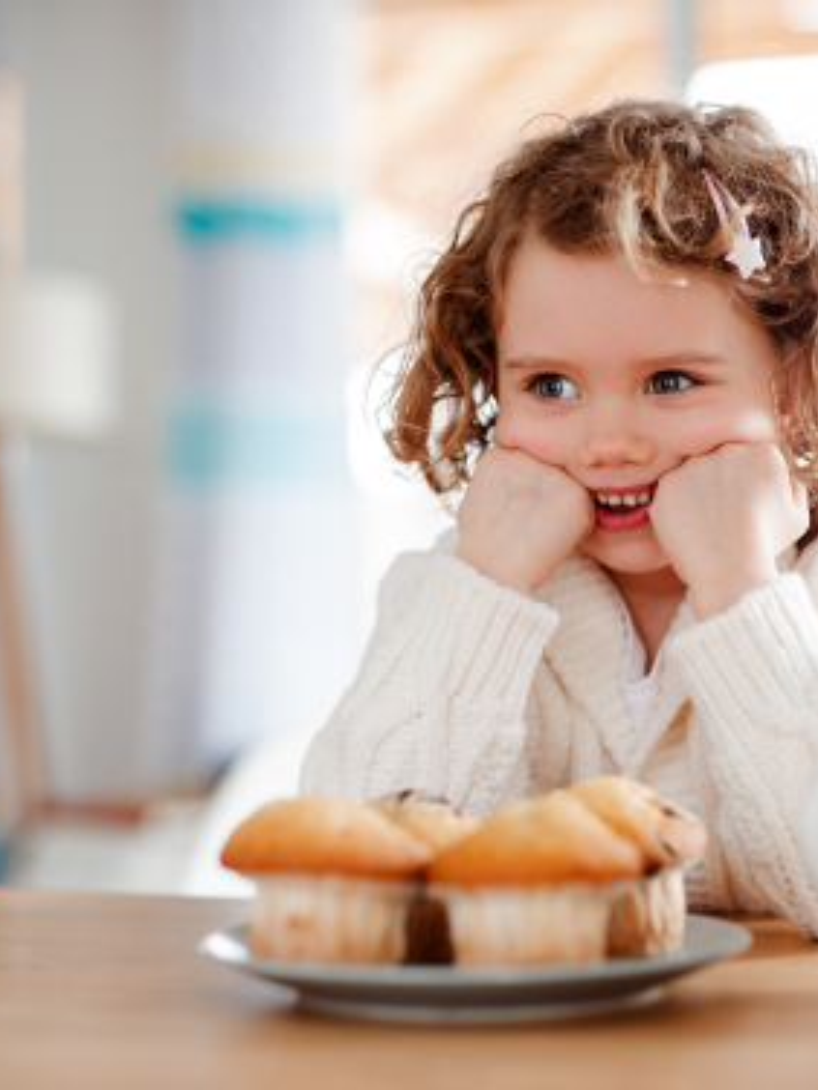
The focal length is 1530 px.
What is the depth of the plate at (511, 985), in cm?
56.8
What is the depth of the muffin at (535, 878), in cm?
58.7
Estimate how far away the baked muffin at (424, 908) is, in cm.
64.4
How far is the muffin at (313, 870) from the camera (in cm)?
60.6
